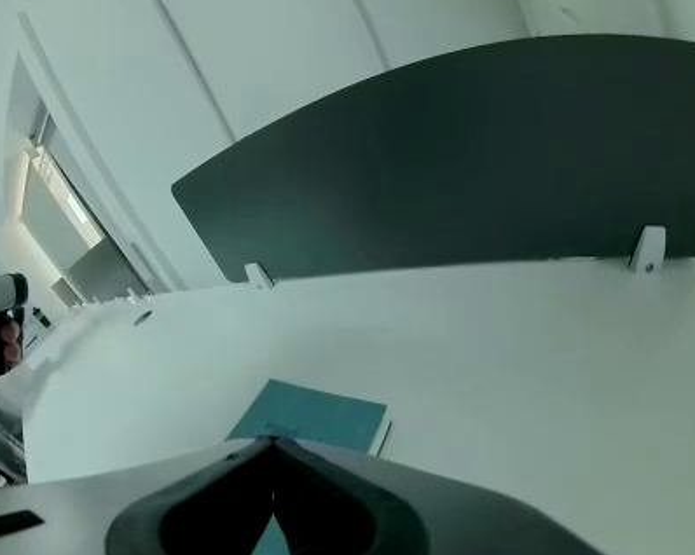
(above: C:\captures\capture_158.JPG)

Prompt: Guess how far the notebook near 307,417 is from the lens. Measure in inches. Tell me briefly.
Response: That's 8.9 inches.

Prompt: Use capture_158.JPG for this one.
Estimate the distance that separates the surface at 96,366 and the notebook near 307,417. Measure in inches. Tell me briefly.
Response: About 26.6 inches.

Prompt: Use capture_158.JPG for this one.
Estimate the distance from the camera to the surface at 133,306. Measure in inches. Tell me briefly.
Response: Around 28.9 inches.

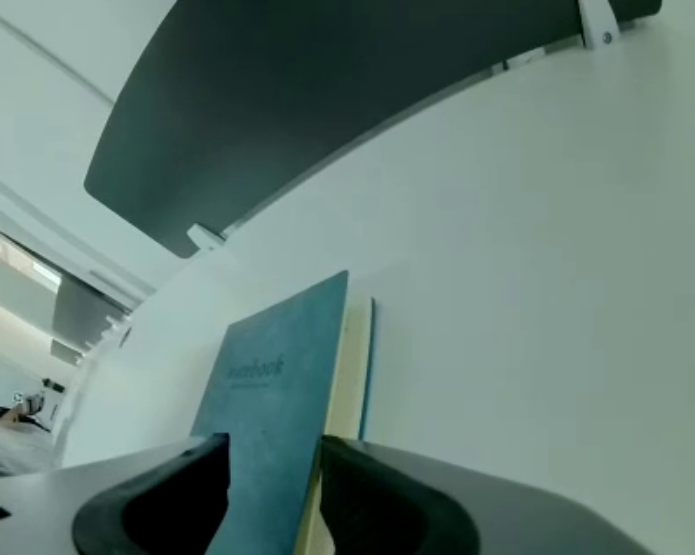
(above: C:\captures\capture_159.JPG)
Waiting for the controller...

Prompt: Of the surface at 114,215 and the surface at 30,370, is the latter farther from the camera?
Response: yes

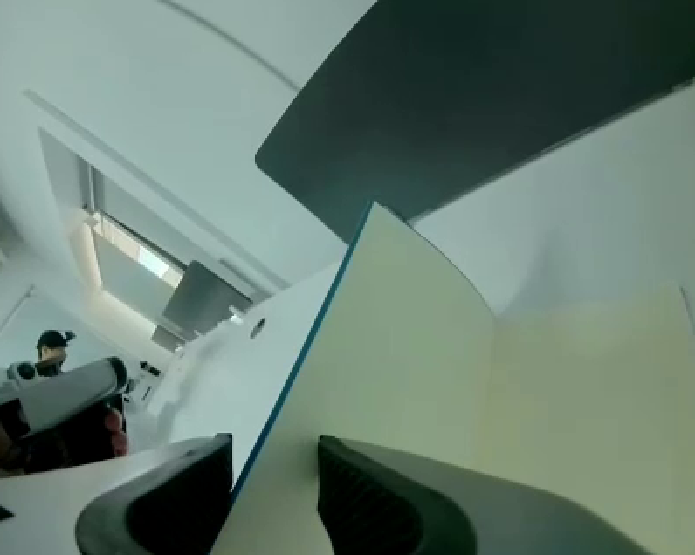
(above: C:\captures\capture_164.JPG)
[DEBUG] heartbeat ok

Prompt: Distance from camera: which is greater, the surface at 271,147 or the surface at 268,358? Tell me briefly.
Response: The surface at 268,358 is deeper.

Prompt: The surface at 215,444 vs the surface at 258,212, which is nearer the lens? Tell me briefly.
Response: The surface at 215,444 sits closer.

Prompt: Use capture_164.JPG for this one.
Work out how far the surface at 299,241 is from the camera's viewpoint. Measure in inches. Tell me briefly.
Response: Estimated at 27.0 inches.

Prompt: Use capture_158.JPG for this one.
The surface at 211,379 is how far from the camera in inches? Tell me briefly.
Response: 13.3 inches or so.

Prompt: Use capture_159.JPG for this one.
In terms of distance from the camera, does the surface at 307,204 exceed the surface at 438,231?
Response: yes

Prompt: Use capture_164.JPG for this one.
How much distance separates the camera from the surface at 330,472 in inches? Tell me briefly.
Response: Its depth is about 3.4 inches.

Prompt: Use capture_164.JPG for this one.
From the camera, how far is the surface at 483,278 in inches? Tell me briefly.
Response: About 11.3 inches from the camera.

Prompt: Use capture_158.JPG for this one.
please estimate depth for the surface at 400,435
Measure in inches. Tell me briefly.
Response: The depth is 8.7 inches.

